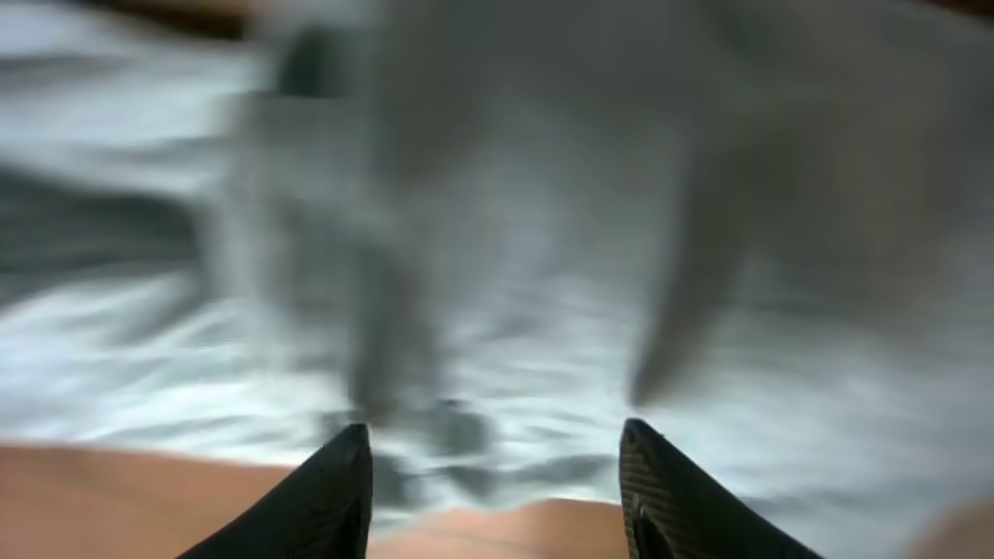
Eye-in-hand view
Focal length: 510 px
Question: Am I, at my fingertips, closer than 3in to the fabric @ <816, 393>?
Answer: Nope.

